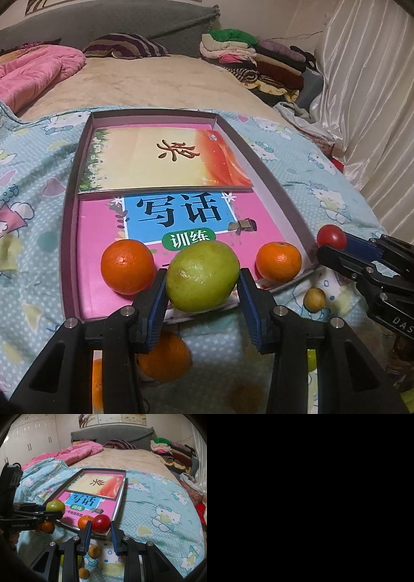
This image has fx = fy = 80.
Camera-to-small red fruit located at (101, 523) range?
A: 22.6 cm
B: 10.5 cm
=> B
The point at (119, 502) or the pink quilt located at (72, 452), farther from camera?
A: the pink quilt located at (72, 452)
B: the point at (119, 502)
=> A
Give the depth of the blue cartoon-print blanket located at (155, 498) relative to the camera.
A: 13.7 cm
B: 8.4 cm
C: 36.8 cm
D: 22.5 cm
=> D
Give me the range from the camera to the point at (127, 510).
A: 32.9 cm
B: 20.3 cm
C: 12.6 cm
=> B
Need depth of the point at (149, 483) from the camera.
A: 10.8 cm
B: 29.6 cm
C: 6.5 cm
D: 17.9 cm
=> B
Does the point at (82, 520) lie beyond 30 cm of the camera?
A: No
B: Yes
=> A
